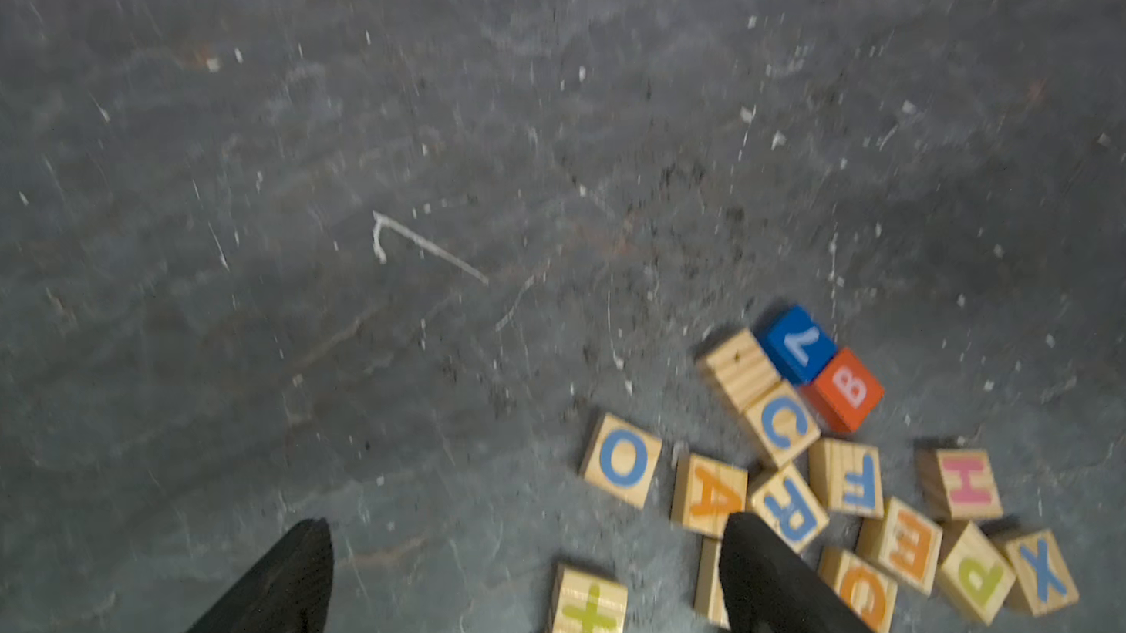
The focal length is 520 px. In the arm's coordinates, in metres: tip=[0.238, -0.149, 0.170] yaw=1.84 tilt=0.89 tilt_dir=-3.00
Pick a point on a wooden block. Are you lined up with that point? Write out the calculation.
Wooden block: pixel (865, 590)
Where the gripper would land if lowered straight down: (471, 520)
Offset right in the picture ≈ 0.184 m
Offset up in the picture ≈ -0.029 m
Picture right, in the arm's axes = (cos(yaw), sin(yaw)) = (cos(1.84), sin(1.84)) = (-0.266, 0.964)
Picture up, in the arm's axes = (-sin(yaw), cos(yaw)) = (-0.964, -0.266)
Move = offset right × picture right + offset up × picture up = 0.184 × (-0.266, 0.964) + (-0.029) × (-0.964, -0.266) = (-0.021, 0.185) m
Target = tip + move = (0.238, -0.149) + (-0.021, 0.185) = (0.217, 0.036) m
Length of the move = √((-0.021)² + 0.185²) = 0.186 m
Lined up (within 0.02 m)? 0.186 ≥ 0.02, so no
